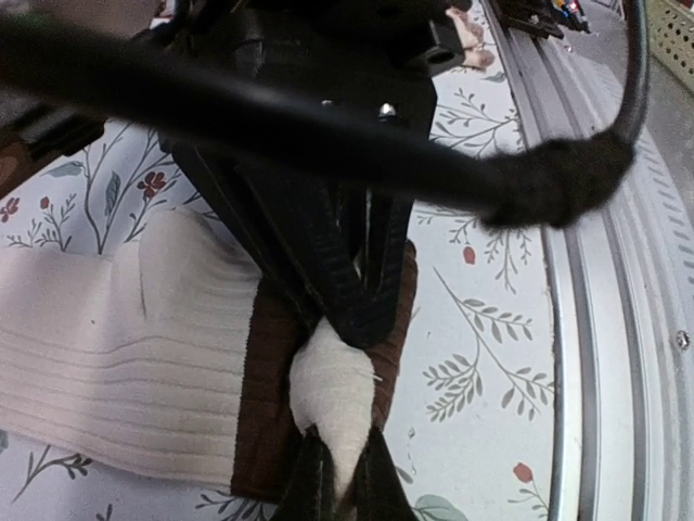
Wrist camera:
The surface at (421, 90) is 0.061 m above the table.
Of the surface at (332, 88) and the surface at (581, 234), the surface at (581, 234) is lower.
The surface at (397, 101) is 0.063 m above the table.
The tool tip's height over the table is 0.016 m.
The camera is 0.123 m above the table.
